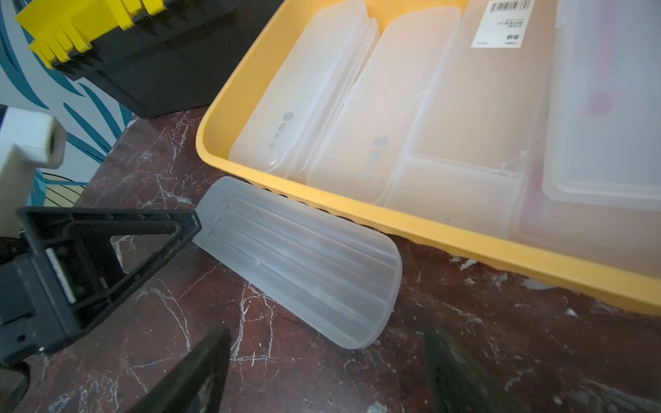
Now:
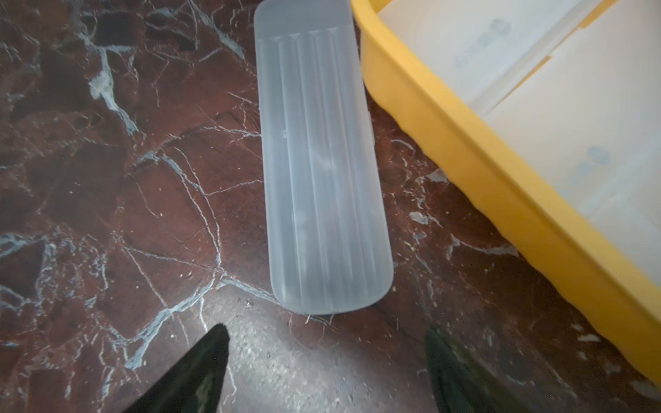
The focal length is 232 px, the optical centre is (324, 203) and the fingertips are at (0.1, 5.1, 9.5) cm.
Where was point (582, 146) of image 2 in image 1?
[370, 142]
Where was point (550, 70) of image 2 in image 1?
[344, 112]
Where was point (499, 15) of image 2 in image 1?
[286, 111]
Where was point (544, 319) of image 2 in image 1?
[426, 267]
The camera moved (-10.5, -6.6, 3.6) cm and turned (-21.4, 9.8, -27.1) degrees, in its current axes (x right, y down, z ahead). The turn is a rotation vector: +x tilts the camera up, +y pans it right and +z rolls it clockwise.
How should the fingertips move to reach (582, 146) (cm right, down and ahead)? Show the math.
In image 1: (370, 142)
Lens distortion: small
With the camera's turn undone = (370, 142) rotated by (21.4, -9.8, 27.1) degrees = (383, 66)
Disparity in x = 383 - 582 = -199 px
Pixels from centre = 383 - 324 = 59 px
Depth = (focal length * move right - pixels from centre * move ahead) / disparity = (232 * (-10.5) - 59 * 3.6) / (-199) = (-2436 - 212.4) / (-199) = -2648.4 / (-199) = 13.3 cm
Right of the camera ~ 14.8 cm
Down from the camera ~ -3.1 cm
From the fingertips = (right, down, depth) - fingertips = (14.8, -3.1, 13.3) - (0.1, 5.1, 9.5) = (14.7, -8.2, 3.8) cm
Between the fingers? no
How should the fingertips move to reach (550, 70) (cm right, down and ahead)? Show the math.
In image 1: (344, 112)
Lens distortion: small
With the camera's turn undone = (344, 112) rotated by (21.4, -9.8, 27.1) degrees = (377, 11)
Disparity in x = 377 - 550 = -173 px
Pixels from centre = 377 - 324 = 53 px
Depth = (focal length * move right - pixels from centre * move ahead) / disparity = (232 * (-10.5) - 53 * 3.6) / (-173) = (-2436 - 190.8) / (-173) = -2626.8 / (-173) = 15.2 cm
Right of the camera ~ 14.9 cm
Down from the camera ~ -8.2 cm
From the fingertips = (right, down, depth) - fingertips = (14.9, -8.2, 15.2) - (0.1, 5.1, 9.5) = (14.8, -13.3, 5.7) cm
Between the fingers? no
